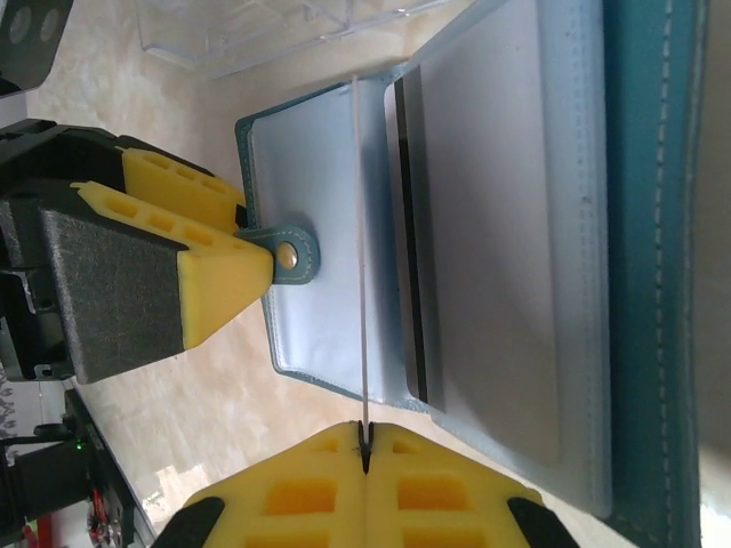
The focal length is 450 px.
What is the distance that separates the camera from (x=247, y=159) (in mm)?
170

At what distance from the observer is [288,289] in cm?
16.6

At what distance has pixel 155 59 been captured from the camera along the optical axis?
25.5 cm

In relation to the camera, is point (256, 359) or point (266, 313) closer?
point (266, 313)

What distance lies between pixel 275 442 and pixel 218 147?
142 millimetres

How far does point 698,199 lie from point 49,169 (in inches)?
7.24

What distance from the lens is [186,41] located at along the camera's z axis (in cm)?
22.6

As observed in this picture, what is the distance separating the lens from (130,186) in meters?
0.17

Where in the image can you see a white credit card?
[486,228]

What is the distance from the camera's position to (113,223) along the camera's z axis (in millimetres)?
125

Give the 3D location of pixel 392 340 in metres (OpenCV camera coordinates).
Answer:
(0.008, 0.018, 0.131)

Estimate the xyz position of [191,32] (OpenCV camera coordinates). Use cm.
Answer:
(-8.7, -12.3, 22.1)

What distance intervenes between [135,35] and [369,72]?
210mm

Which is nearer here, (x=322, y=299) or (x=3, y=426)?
(x=322, y=299)

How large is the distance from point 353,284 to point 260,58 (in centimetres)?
10.8

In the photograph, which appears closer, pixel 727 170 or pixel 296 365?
pixel 727 170

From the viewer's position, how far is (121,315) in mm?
133

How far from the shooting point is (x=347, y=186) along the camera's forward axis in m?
0.13
